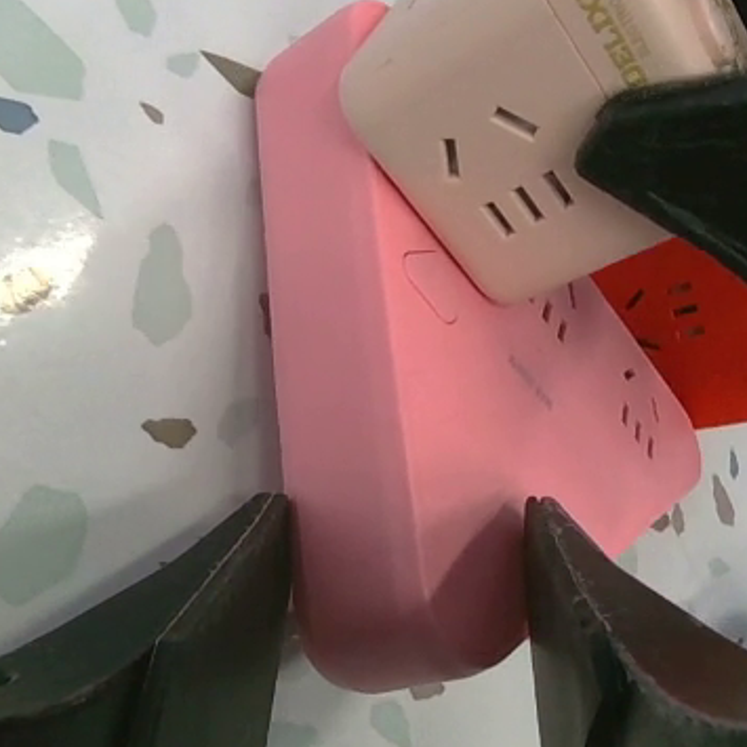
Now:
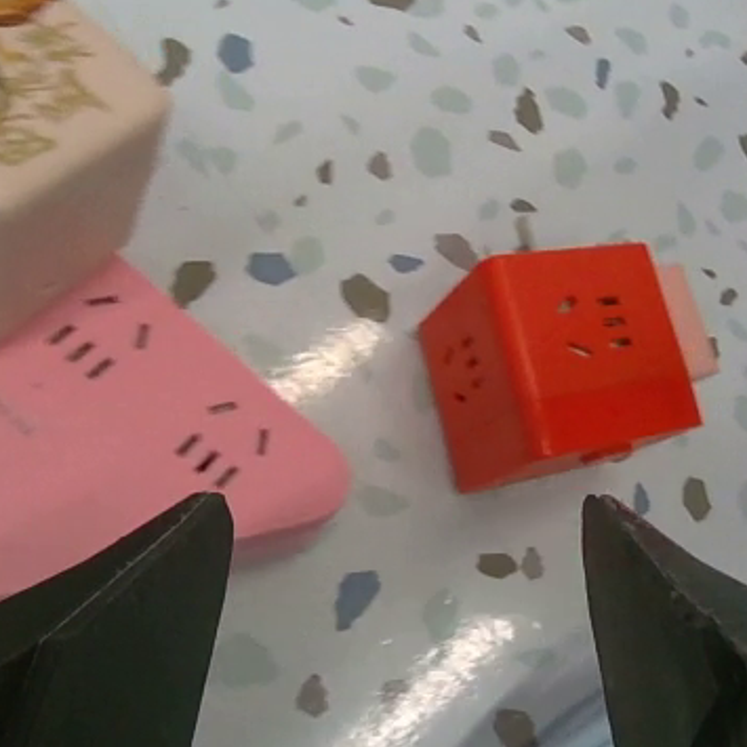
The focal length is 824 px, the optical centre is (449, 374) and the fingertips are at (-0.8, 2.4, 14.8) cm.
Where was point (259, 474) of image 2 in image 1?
[662, 443]
